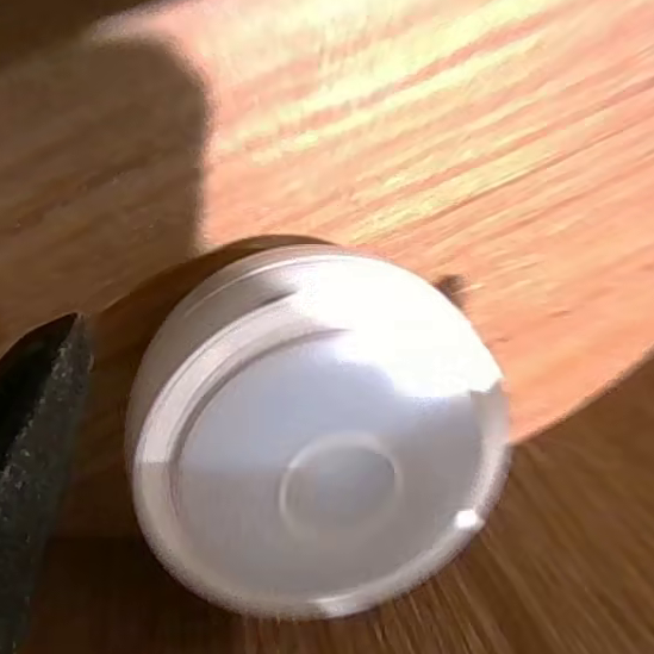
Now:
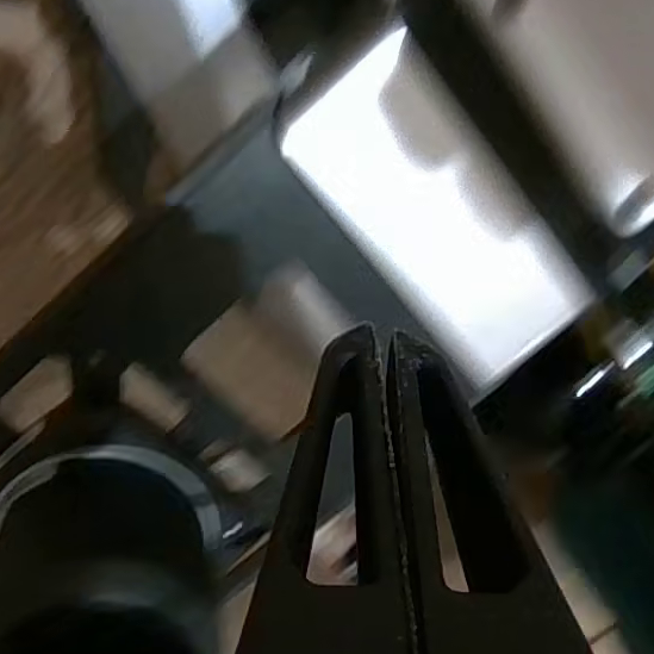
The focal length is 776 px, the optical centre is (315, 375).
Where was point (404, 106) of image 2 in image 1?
out of view
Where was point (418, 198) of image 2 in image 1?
out of view
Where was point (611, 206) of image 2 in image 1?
out of view
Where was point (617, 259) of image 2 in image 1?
out of view
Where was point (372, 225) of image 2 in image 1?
out of view
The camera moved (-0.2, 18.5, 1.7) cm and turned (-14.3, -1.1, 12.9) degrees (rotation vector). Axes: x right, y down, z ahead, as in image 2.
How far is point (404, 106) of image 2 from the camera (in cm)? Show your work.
Match in image 1: out of view, so can't triangulate
Depth ≈ 26.7 cm
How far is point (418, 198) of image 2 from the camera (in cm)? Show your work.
Match in image 1: out of view, so can't triangulate
Depth ≈ 28.1 cm
